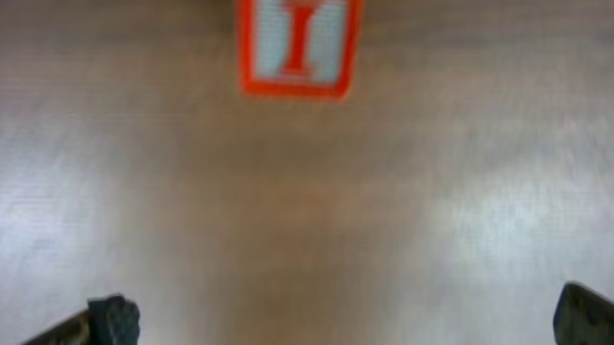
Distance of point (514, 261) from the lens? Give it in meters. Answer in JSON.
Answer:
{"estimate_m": 0.179}
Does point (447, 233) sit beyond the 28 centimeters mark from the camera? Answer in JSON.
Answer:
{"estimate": false}
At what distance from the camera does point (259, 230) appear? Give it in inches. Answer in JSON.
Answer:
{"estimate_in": 6.6}
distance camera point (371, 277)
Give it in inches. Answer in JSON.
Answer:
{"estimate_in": 7.2}
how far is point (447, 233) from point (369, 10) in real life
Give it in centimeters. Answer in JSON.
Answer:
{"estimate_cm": 9.9}
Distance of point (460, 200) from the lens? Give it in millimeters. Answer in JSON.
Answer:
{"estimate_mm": 160}
